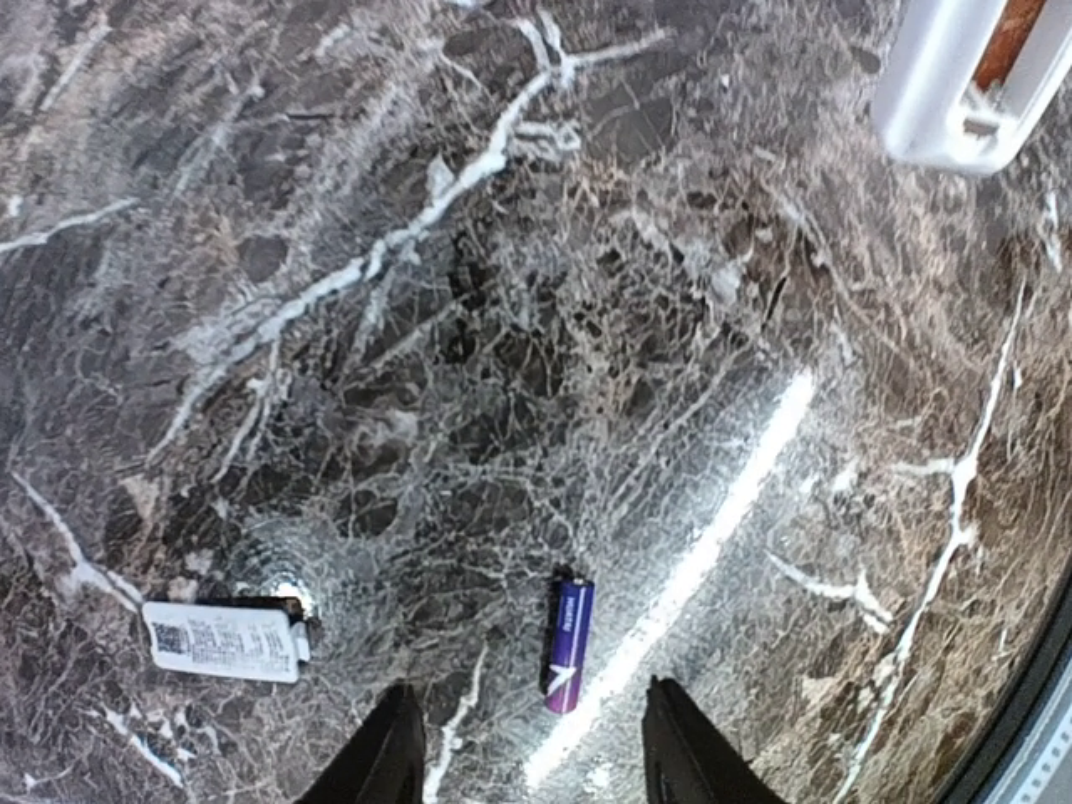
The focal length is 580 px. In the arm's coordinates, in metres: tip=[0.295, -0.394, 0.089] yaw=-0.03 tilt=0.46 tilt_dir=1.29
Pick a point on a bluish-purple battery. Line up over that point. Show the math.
Bluish-purple battery: at (575, 593)
Where the gripper would land: (503, 591)
Gap right in the picture ≈ 0.021 m
Gap up in the picture ≈ 0.001 m
Picture right, in the arm's axes = (cos(yaw), sin(yaw)) = (cos(-0.03), sin(-0.03)) = (1.000, -0.030)
Picture up, in the arm's axes = (-sin(yaw), cos(yaw)) = (0.030, 1.000)
Move = gap right * picture right + gap up * picture up = 0.021 * (1.000, -0.030) + 0.001 * (0.030, 1.000) = (0.021, 0.000) m
Target = tip + move = (0.295, -0.394) + (0.021, 0.000) = (0.316, -0.394) m
Length of the move = sqrt(0.021^2 + 0.000^2) = 0.021 m
Lined up before moving (within 0.02 m)? 0.021 >= 0.02, so no
